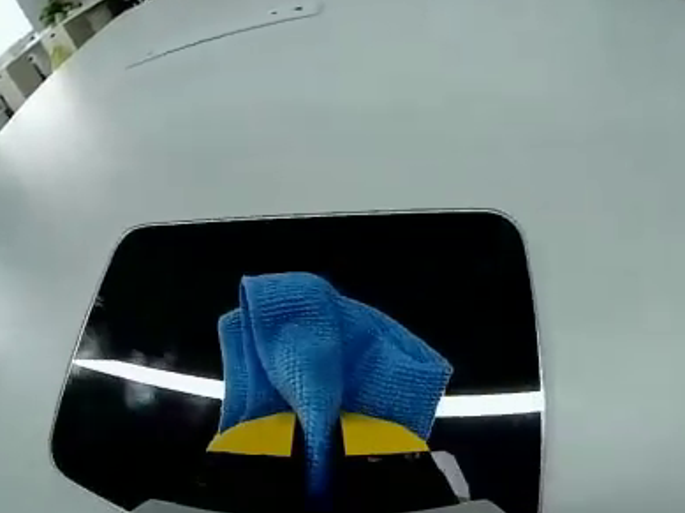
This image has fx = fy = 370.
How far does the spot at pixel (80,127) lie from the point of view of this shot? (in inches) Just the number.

13.8

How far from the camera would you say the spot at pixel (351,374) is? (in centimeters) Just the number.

11.0

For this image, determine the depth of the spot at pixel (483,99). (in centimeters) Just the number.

22.6

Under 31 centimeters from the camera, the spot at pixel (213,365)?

Yes.

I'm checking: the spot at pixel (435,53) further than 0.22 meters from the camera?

Yes.

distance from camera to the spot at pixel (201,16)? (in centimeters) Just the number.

49.6

